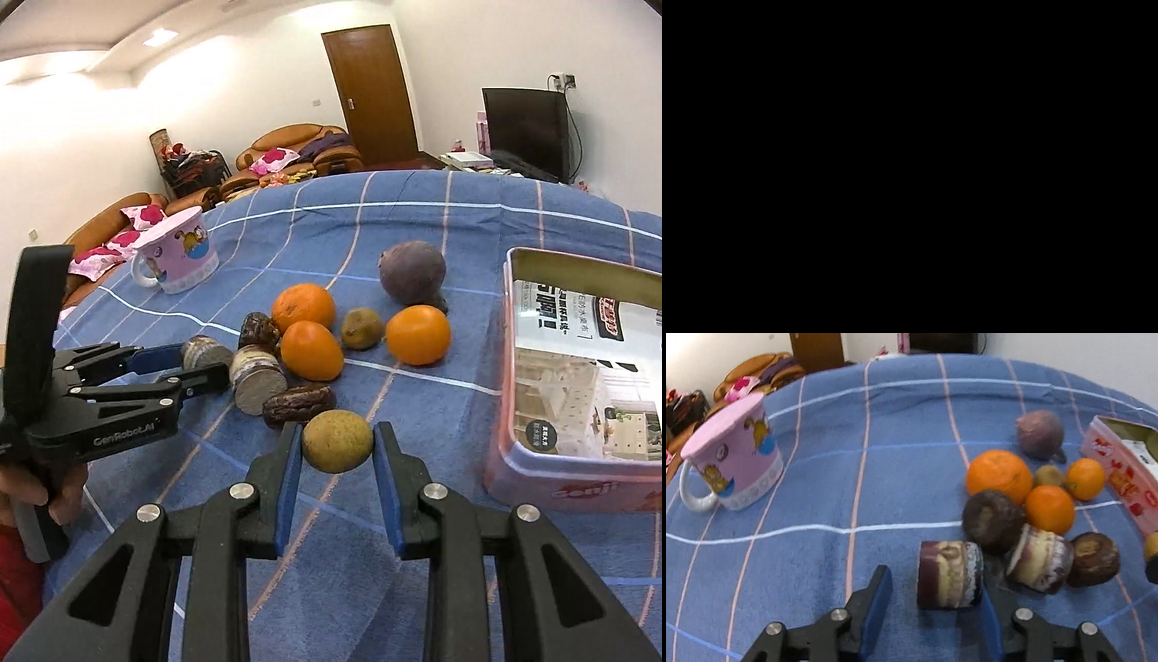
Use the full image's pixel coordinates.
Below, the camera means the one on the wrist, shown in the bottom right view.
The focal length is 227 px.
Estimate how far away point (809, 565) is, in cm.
12.5
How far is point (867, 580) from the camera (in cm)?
12.2
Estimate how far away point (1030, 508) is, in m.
0.133
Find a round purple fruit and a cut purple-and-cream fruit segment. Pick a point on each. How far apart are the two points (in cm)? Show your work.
Round purple fruit: pixel (1040, 433), depth: about 17.3 cm
Cut purple-and-cream fruit segment: pixel (949, 575), depth: about 9.7 cm
Gap across the image: about 13.1 cm
Depth gap = 17.3 - 9.7 = 7.6 cm
Straight-line distance = sqrt(gap across the image^2 + depth gap^2) = sqrt(13.1^2 + 7.6^2) = 15.1 cm
